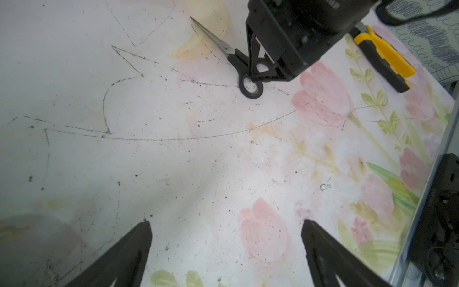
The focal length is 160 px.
What translation, sideways and vertical only, points the jaws at the scissors (millimeters)? Roughly is fine.
15mm right, 81mm up
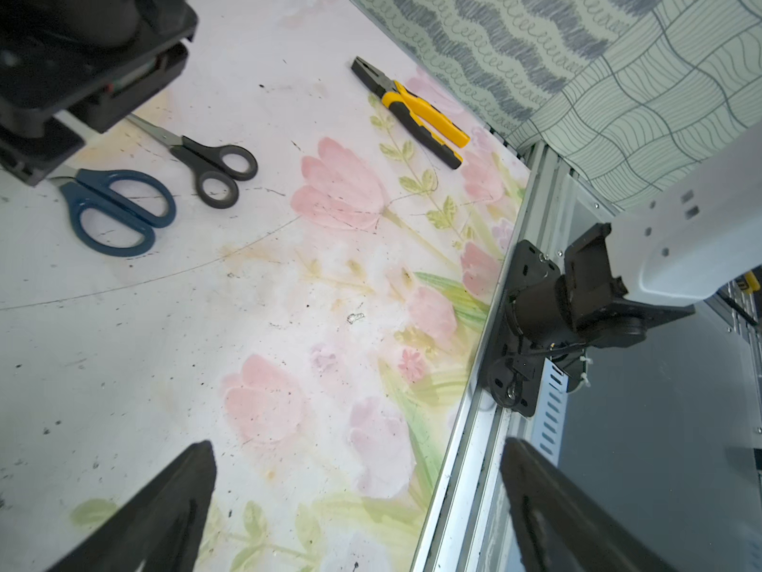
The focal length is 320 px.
What translation, sideways and vertical only, points the jaws at the blue-handled scissors at (85, 189) (millimeters)? Roughly is fine.
200mm left, 37mm up
